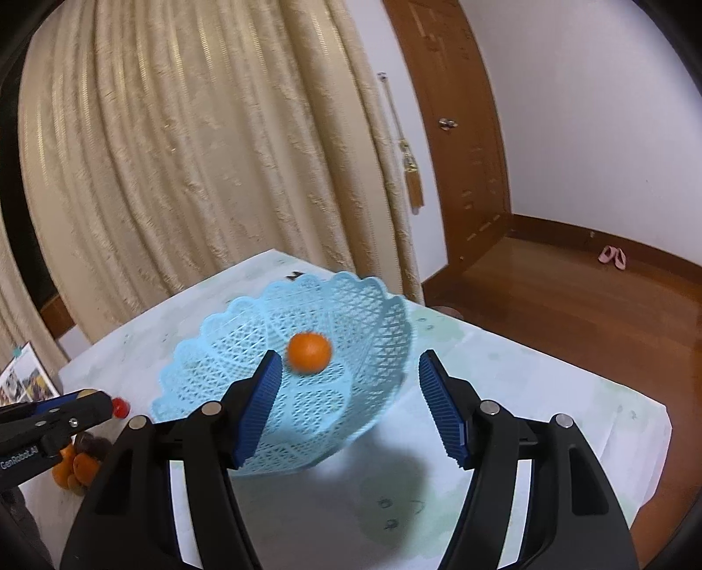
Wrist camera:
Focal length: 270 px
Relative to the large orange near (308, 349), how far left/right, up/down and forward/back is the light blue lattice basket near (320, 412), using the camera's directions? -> 11 millimeters to the right; 45 millimeters down; 22 millimeters back
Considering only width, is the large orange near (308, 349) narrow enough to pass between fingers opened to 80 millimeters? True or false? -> true
